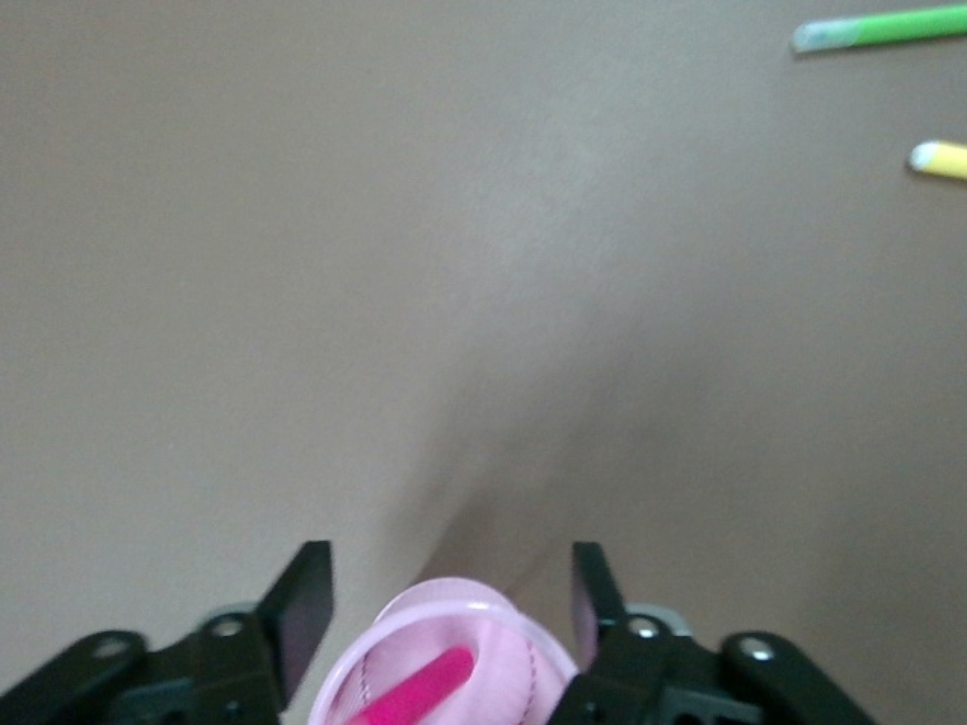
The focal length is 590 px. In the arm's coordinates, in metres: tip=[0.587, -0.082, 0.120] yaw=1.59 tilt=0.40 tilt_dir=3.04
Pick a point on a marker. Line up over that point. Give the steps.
Marker: pixel (414, 687)
Spot straight below the gripper: (456, 575)
Offset right in the image: about -0.014 m
Offset up in the image: about -0.035 m
Image right, in the arm's axes = (cos(yaw), sin(yaw)) = (cos(1.59), sin(1.59)) = (-0.019, 1.000)
Image up, in the arm's axes = (-sin(yaw), cos(yaw)) = (-1.000, -0.019)
Move = offset right * image right + offset up * image up = -0.014 * (-0.019, 1.000) + (-0.035) * (-1.000, -0.019) = (0.035, -0.013) m
New position = tip + move = (0.587, -0.082) + (0.035, -0.013) = (0.622, -0.095) m
Distance to move = sqrt(0.035^2 + (-0.013)^2) = 0.037 m
Lined up already (within 0.02 m)? 0.037 >= 0.02, so no
